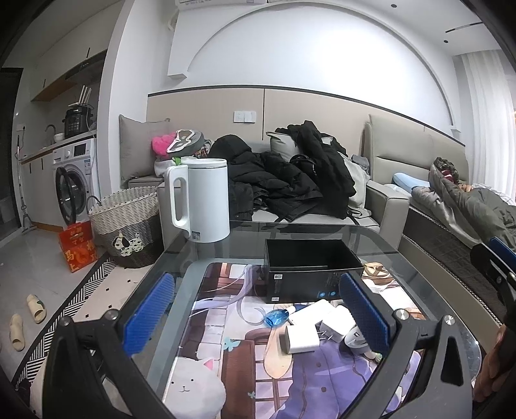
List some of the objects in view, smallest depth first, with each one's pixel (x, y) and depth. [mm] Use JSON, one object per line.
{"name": "white power adapter", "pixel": [303, 337], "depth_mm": 224}
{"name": "white power adapter", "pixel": [339, 321], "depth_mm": 250}
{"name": "white power adapter", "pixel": [313, 314], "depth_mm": 289}
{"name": "black open box", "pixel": [283, 288], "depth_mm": 309}
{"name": "white electric kettle", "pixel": [204, 219], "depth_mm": 516}
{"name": "woven laundry basket", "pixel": [126, 222], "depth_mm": 910}
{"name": "black jacket", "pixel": [335, 183], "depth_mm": 923}
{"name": "black jacket", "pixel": [256, 180], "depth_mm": 1074}
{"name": "gray pillow", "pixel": [137, 157], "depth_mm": 1157}
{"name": "gray pillow", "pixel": [283, 144], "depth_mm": 1191}

